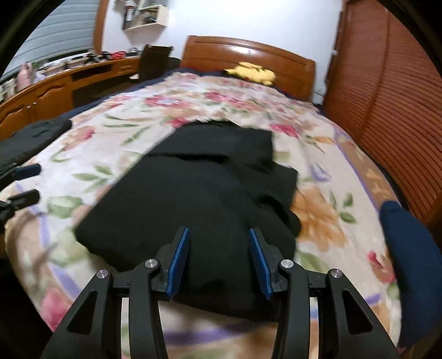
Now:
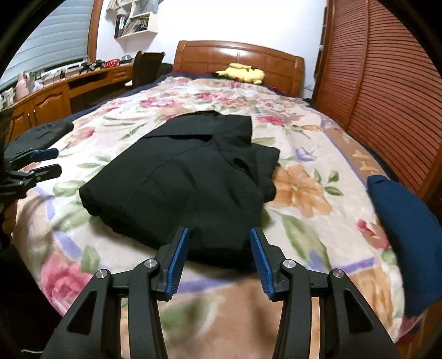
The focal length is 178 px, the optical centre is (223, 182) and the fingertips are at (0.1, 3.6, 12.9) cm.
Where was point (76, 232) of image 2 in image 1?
[75, 269]
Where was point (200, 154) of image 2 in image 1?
[216, 180]
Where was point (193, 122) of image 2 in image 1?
[207, 135]
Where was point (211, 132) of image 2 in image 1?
[228, 152]
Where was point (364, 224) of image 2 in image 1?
[374, 255]
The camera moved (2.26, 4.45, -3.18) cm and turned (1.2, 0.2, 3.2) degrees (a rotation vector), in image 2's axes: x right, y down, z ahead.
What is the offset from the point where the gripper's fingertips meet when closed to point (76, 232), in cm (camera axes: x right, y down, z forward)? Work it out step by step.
Same point in image 1: (75, 269)
Lens distortion: too large to triangulate
Depth by eye ≈ 16.2 cm
Right of the camera ≈ -18.9 cm
Down from the camera ≈ 6.5 cm
From the fingertips = (right, down, depth) - fingertips = (-18.9, 6.5, 16.2) - (0.1, 3.6, 12.9) = (-19.0, 2.9, 3.3) cm
Between the fingers? no
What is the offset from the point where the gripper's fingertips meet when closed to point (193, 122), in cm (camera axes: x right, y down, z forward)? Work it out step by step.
Same point in image 1: (207, 135)
Lens distortion: too large to triangulate
Depth by eye ≈ 27.4 cm
Right of the camera ≈ -4.8 cm
Down from the camera ≈ -9.7 cm
From the fingertips = (right, down, depth) - fingertips = (-4.8, -9.7, 27.4) - (0.1, 3.6, 12.9) = (-4.9, -13.3, 14.5) cm
Between the fingers? no
